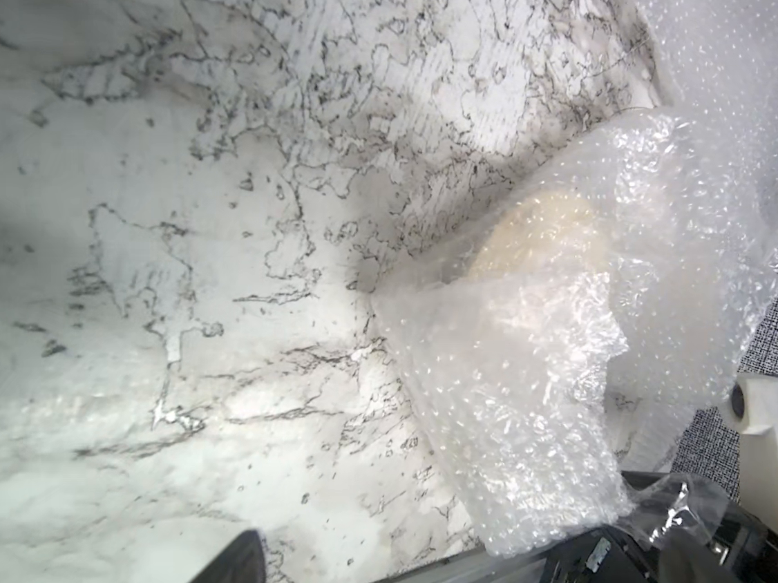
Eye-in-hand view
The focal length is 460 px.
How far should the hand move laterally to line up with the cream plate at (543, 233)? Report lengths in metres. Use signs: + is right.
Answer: 0.040
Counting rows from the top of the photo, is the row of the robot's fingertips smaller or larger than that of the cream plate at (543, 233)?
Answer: larger
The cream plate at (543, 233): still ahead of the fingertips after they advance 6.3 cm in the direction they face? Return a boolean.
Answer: true
